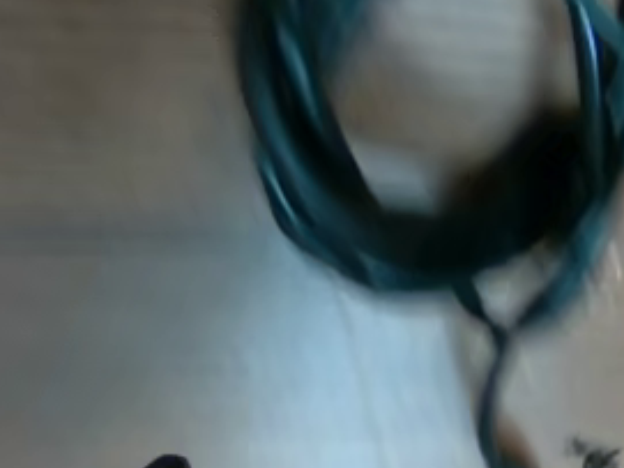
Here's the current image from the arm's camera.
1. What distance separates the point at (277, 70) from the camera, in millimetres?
153 mm.
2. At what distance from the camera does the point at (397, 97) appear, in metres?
0.162 m.
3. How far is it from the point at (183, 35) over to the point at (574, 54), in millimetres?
83 mm.
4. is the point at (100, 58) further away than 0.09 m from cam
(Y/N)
Y.
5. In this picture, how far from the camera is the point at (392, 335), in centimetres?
19.4 cm.
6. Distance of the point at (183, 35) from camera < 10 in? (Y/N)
Y.
